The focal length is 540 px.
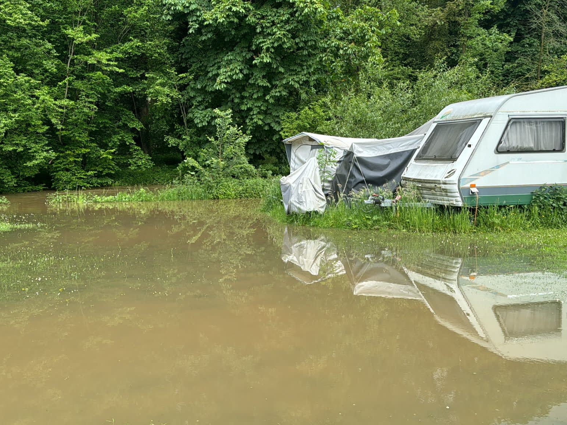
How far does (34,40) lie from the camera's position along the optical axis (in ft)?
76.1

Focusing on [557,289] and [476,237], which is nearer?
[557,289]

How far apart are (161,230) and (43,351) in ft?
25.3

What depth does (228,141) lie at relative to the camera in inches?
847

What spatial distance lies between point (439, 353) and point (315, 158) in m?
9.19

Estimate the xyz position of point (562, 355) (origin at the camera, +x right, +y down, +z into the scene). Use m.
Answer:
(2.58, 1.32, 5.19)

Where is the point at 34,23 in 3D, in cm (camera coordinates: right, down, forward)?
(-1025, -778, 2185)

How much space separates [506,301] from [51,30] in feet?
82.0

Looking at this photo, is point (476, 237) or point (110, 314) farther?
point (476, 237)

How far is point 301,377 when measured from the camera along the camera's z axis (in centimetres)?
477

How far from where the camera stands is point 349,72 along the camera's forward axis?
2504cm

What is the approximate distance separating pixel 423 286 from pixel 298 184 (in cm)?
643

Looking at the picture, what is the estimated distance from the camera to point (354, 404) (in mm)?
4280

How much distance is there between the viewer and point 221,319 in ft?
20.7

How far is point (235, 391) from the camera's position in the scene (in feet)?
14.8

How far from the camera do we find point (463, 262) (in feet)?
29.7

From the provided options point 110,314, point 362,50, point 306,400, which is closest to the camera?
point 306,400

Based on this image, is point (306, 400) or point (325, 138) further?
point (325, 138)

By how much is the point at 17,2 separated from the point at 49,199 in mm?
8391

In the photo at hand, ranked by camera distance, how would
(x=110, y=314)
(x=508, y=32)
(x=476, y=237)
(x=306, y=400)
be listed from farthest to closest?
1. (x=508, y=32)
2. (x=476, y=237)
3. (x=110, y=314)
4. (x=306, y=400)

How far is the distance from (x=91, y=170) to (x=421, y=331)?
22.4 m

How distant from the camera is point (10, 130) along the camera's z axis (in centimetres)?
2260

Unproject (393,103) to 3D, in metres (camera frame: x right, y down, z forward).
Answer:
(3.43, -3.42, 17.24)
